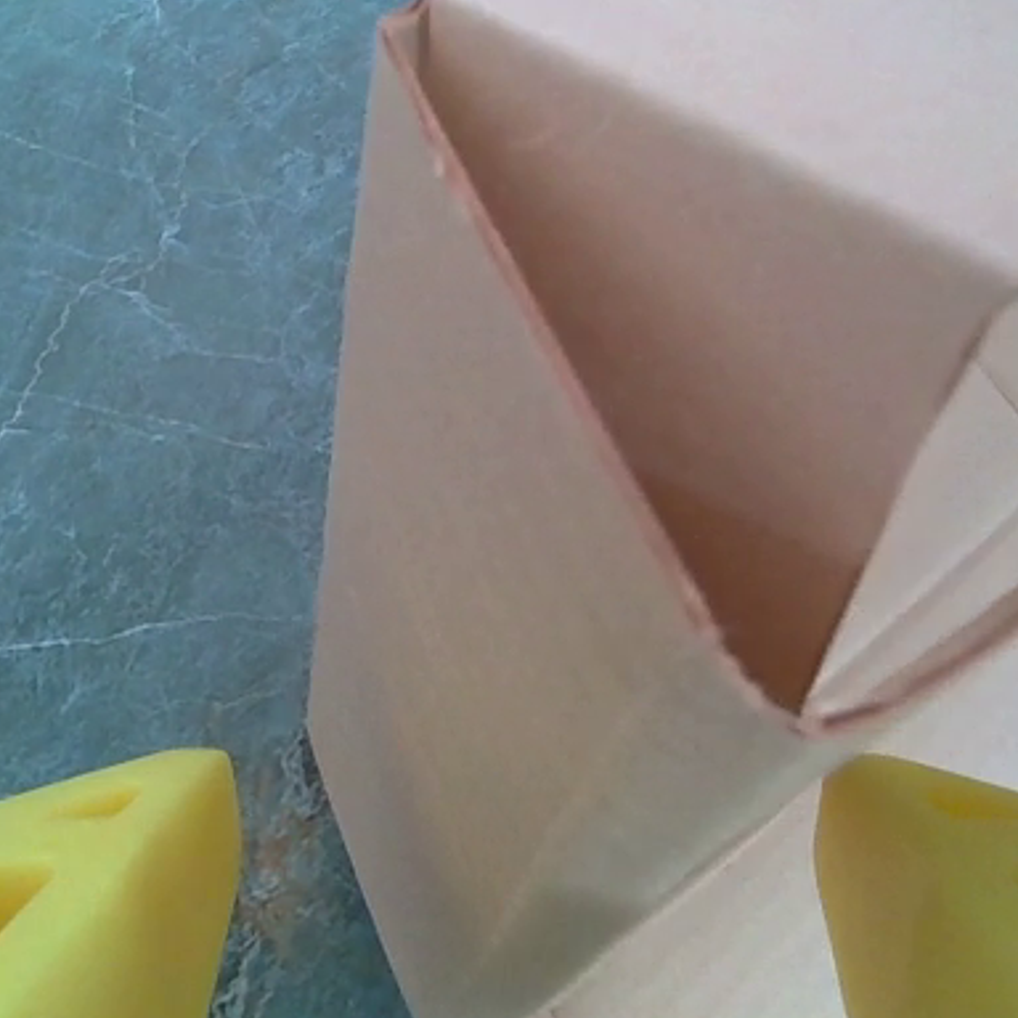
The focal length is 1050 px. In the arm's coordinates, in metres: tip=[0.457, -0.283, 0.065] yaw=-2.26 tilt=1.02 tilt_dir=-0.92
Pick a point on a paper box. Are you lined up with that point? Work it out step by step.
Paper box: pixel (746, 306)
Going straight down, the gripper lands at: (525, 799)
Gap right in the picture ≈ -0.009 m, after correcting for the viewing angle (in raw pixels, the point is right of the landing spot)
Gap up in the picture ≈ 0.014 m
Picture right, in the arm's axes = (cos(yaw), sin(yaw)) = (cos(-2.26), sin(-2.26)) = (-0.636, -0.772)
Picture up, in the arm's axes = (-sin(yaw), cos(yaw)) = (0.772, -0.636)
Move = gap right · picture right + gap up · picture up = -0.009 · (-0.636, -0.772) + 0.014 · (0.772, -0.636) = (0.017, -0.002) m
New position = tip + move = (0.457, -0.283) + (0.017, -0.002) = (0.474, -0.285) m
Distance to move = √(0.017² + (-0.002)²) = 0.017 m
Lined up (within 0.02 m)? 0.017 < 0.02, so yes
